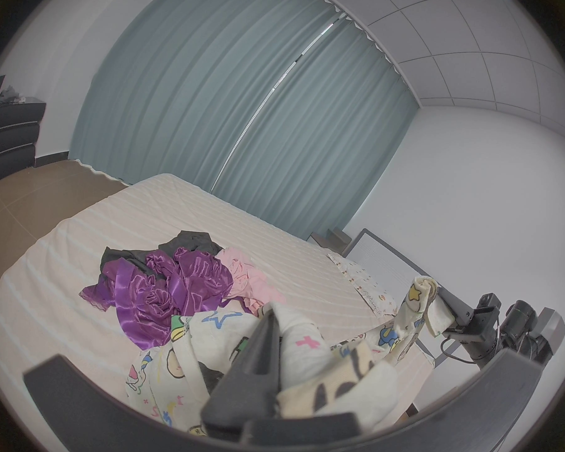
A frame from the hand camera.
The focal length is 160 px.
Of the surface at (241,98) and the surface at (174,226), the lower depth value goes to the surface at (174,226).
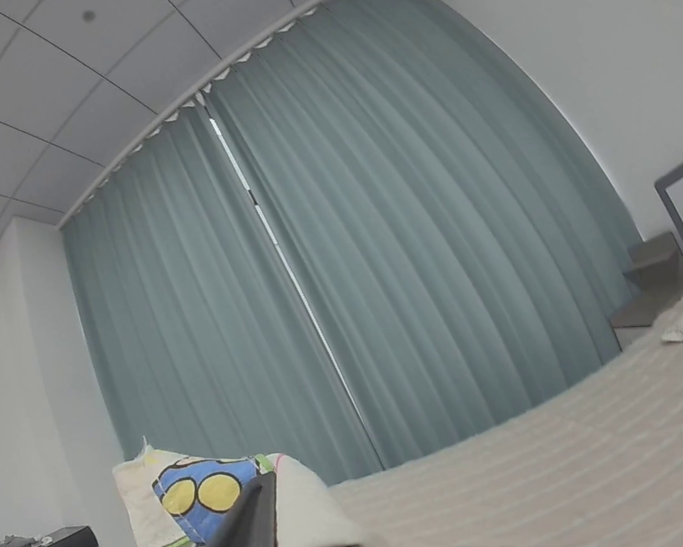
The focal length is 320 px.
Of the surface at (7,256) and the surface at (543,297), the lower depth value goes to the surface at (543,297).
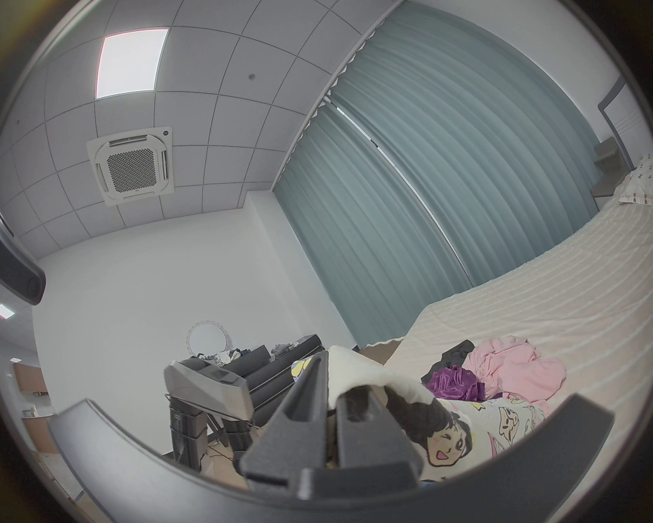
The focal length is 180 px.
Of the surface at (389,216) and the surface at (301,172), the lower depth value goes to the surface at (389,216).
